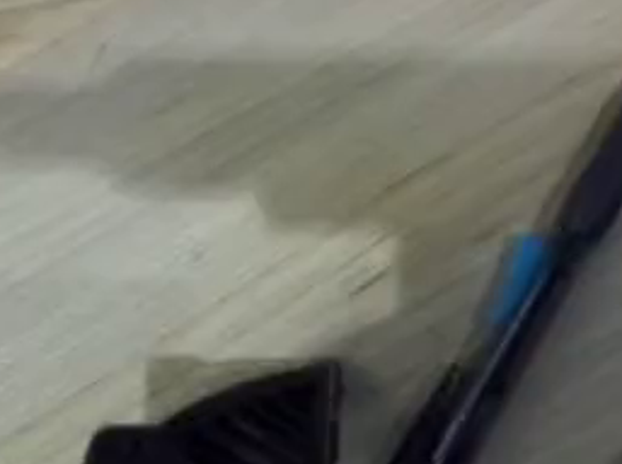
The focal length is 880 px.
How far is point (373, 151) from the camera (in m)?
0.202
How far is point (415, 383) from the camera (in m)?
0.207
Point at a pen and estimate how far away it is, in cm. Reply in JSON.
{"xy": [441, 441], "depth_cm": 20.0}
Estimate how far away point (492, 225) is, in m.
0.204
